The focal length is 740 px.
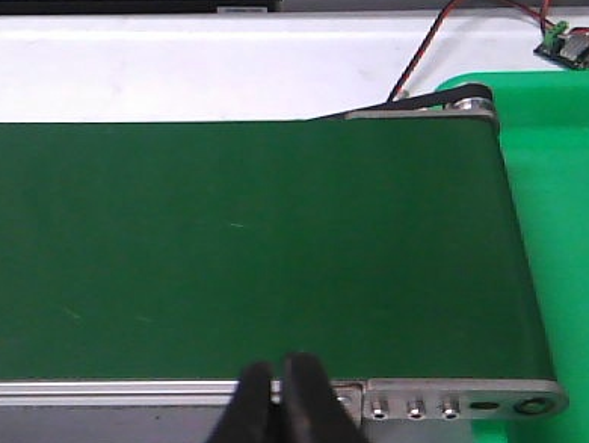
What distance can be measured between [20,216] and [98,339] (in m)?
0.081

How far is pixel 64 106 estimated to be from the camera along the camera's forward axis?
1.623 ft

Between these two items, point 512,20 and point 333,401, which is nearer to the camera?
point 333,401

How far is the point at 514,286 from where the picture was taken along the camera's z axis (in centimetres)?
32.4

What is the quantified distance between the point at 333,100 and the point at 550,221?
161 mm

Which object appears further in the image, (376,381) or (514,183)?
(514,183)

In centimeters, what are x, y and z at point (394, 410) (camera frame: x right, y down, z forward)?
(4.0, 7.6, 30.2)

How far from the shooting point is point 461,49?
529 millimetres

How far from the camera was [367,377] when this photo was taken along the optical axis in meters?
0.299

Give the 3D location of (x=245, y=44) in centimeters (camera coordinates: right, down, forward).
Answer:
(-3.5, -12.7, 53.3)

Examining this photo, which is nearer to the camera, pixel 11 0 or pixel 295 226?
pixel 295 226

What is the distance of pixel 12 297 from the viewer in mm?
322

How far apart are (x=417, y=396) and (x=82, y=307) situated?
0.145 m

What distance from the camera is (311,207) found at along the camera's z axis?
353 millimetres

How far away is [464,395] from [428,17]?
33.7 cm

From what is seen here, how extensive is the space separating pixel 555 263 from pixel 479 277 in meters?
0.101

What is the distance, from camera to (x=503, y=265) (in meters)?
0.331

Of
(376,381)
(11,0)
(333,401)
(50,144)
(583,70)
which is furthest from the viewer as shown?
(11,0)

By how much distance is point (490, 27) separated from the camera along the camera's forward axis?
0.543 metres

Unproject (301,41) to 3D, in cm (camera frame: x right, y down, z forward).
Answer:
(0.5, -13.0, 53.5)

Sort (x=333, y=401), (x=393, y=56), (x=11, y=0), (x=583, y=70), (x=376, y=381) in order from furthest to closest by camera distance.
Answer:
(x=11, y=0) > (x=393, y=56) > (x=583, y=70) > (x=376, y=381) > (x=333, y=401)

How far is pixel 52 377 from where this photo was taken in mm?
300
